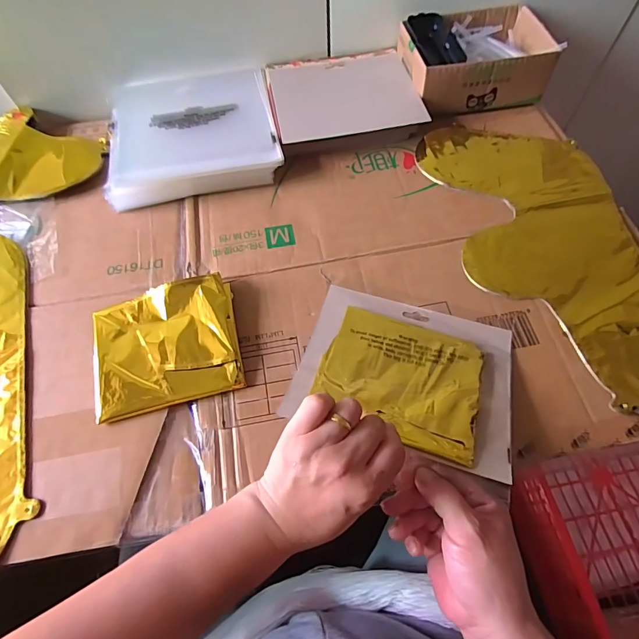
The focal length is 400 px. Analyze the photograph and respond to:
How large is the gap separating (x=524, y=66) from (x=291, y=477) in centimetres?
60.2

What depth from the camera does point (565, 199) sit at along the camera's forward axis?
48.2cm

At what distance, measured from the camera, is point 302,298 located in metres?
0.44

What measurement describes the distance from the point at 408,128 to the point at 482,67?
115 mm

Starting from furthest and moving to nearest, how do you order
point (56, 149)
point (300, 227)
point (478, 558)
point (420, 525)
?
point (56, 149)
point (300, 227)
point (420, 525)
point (478, 558)

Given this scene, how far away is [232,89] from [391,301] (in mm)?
415

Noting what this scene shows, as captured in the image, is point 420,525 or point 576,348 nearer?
point 420,525

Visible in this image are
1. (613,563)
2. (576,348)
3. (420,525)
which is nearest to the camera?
(420,525)

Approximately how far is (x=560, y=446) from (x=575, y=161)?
1.229 ft

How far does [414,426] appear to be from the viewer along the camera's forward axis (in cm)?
33.3

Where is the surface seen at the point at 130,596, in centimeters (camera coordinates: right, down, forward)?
(-11.4, 16.7, 24.1)

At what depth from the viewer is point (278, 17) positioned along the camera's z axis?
2.094ft

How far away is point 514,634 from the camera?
252 millimetres

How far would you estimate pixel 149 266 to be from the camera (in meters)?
0.48

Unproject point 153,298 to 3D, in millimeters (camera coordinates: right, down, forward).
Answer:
(-175, -22, 421)

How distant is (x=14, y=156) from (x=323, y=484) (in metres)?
0.64

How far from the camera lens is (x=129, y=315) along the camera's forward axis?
42.1cm

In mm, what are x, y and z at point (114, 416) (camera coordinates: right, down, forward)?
(-196, 93, 383)

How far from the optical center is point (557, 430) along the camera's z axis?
0.37 m

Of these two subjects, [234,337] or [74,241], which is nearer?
[234,337]

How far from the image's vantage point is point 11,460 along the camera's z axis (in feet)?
1.23

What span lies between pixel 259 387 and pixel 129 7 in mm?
595

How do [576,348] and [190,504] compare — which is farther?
[576,348]
